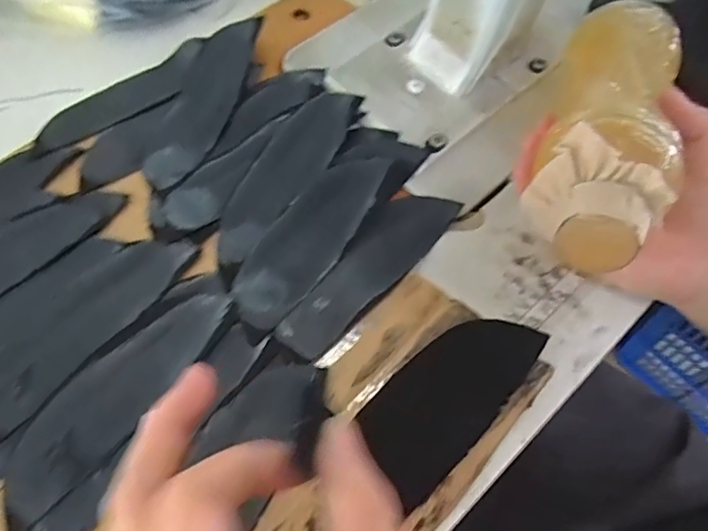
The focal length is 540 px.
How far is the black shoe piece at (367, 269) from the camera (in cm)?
32.6
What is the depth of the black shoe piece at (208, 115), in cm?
37.4
